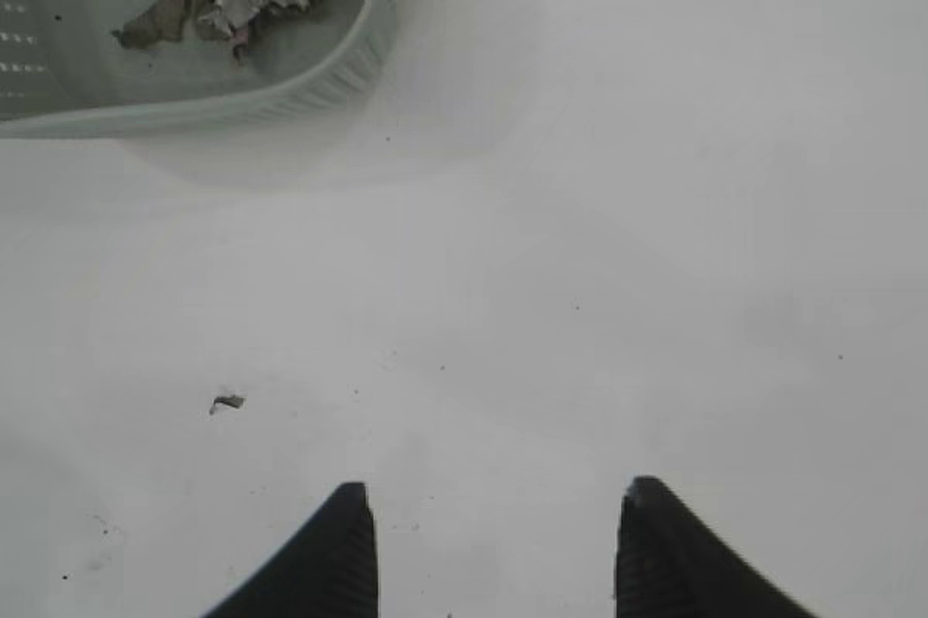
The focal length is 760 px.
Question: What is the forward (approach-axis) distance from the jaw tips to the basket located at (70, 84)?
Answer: 194 millimeters

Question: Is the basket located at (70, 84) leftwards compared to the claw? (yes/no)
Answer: Yes

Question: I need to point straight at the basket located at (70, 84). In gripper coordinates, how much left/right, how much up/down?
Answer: 148 millimeters to the left, then 43 millimeters up

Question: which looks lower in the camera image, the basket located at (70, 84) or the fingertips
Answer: The fingertips

